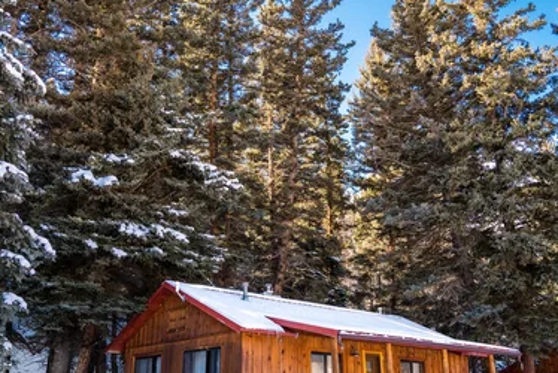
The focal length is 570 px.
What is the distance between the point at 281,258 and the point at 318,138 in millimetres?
5850

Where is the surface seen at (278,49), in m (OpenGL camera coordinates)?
(-0.04, 6.03, -25.24)

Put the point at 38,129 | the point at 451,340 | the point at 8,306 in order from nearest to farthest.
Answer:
the point at 8,306
the point at 451,340
the point at 38,129

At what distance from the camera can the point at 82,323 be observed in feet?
52.6

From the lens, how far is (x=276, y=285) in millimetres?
22949

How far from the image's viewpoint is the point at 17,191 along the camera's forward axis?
12401 mm

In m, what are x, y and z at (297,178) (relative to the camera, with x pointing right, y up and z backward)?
(0.77, 0.34, -23.69)

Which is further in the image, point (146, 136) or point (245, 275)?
point (245, 275)

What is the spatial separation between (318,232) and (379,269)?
3918 mm

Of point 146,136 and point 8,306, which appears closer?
point 8,306

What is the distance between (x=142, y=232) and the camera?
16713 millimetres

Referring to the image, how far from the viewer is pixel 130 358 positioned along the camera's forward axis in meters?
17.0

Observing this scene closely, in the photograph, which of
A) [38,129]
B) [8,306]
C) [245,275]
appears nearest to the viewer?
[8,306]

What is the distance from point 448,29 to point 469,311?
11.3m

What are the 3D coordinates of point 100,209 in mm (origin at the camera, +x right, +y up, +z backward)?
(-5568, -724, -17669)

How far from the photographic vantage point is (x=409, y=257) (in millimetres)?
24116

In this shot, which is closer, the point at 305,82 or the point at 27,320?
the point at 27,320

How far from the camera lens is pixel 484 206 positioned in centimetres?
1927

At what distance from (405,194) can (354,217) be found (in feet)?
35.9

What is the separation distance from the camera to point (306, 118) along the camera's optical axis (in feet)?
82.1

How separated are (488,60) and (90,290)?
1651 cm

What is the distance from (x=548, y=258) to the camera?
62.2 feet

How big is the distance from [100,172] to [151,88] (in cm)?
327
